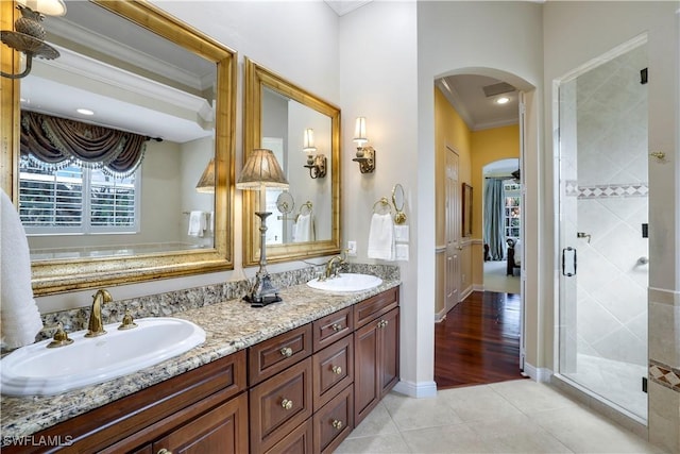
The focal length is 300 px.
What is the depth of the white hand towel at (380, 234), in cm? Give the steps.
Endpoints: (381, 214), (380, 259)
Real size ≈ 35.6 cm
Size in the image = √((381 - 380)² + (259 - 214)²) = 45 px
Depth = focal length · real size / size in the image = 300 · 35.6 / 45 = 237.3 cm
